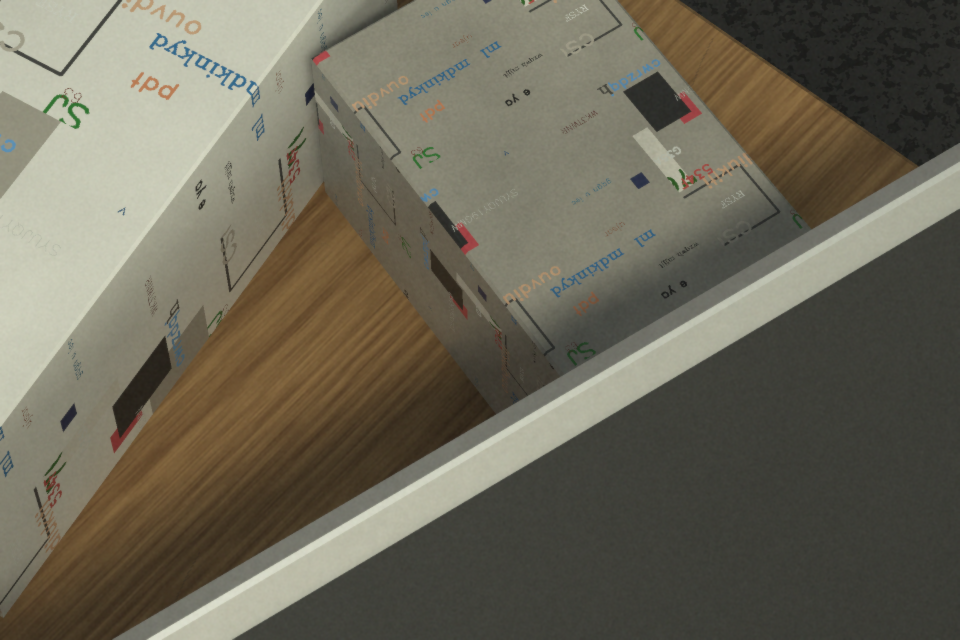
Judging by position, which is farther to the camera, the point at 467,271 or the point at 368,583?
the point at 467,271

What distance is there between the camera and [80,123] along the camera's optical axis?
2.597 ft

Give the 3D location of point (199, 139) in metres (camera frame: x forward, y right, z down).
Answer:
(0.789, -0.066, -0.043)

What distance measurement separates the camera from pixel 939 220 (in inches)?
26.26

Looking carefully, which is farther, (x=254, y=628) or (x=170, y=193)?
(x=170, y=193)

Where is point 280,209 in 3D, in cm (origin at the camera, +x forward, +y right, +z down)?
(85.1, -5.1, -2.8)

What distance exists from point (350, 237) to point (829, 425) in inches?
8.72

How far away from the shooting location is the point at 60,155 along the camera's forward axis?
2.583ft

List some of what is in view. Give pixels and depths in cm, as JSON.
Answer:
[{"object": "box", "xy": [535, 179], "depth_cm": 79.5}]

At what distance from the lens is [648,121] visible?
0.80m

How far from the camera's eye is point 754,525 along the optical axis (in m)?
0.67

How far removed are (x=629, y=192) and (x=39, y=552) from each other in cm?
16.8

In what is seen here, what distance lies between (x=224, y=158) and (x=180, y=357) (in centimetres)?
6.2

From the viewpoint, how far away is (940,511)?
69.3 centimetres

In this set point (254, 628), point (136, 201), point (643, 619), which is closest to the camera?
point (254, 628)

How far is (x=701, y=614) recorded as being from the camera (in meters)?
0.67

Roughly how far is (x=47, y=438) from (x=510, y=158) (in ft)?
0.42

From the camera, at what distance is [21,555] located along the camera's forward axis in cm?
80.2
